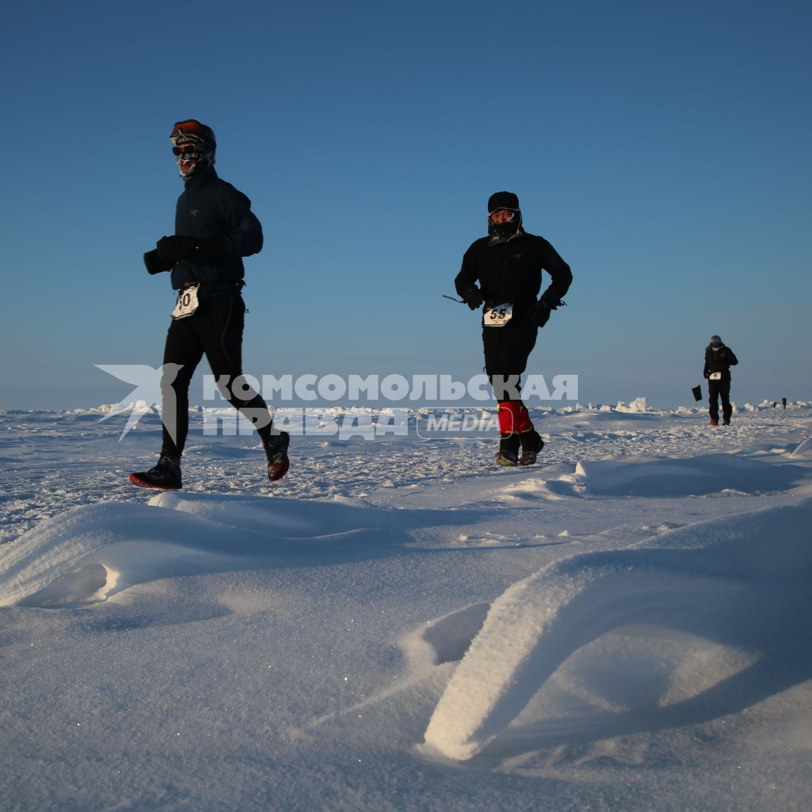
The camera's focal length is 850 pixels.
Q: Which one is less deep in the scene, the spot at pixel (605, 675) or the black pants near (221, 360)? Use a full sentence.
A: For the spot at pixel (605, 675) versus the black pants near (221, 360), closer to the camera is the spot at pixel (605, 675).
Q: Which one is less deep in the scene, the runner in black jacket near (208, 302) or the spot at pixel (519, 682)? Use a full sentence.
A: For the runner in black jacket near (208, 302) versus the spot at pixel (519, 682), closer to the camera is the spot at pixel (519, 682).
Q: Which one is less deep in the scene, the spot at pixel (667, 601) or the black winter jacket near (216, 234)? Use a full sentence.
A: For the spot at pixel (667, 601) versus the black winter jacket near (216, 234), closer to the camera is the spot at pixel (667, 601).
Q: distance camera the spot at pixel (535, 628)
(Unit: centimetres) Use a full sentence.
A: From where the picture was taken, the spot at pixel (535, 628) is about 146.5 cm away.
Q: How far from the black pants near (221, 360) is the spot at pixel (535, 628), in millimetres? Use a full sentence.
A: A string stretched from the spot at pixel (535, 628) to the black pants near (221, 360) would measure 2990 mm.
